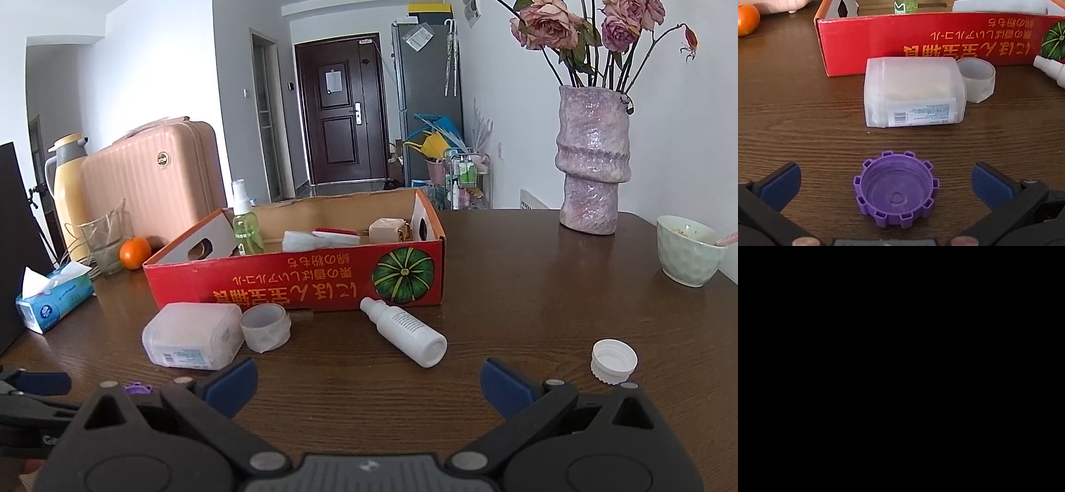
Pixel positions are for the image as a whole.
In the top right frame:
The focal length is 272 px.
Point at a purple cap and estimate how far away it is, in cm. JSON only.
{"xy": [895, 192], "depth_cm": 17.2}
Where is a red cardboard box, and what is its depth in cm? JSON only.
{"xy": [960, 41], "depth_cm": 28.1}
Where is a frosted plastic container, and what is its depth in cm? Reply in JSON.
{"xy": [913, 92], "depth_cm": 21.5}
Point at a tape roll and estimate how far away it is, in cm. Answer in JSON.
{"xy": [977, 80], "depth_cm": 24.4}
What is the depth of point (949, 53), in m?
0.291
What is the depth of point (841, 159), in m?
0.212
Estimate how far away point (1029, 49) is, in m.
0.291
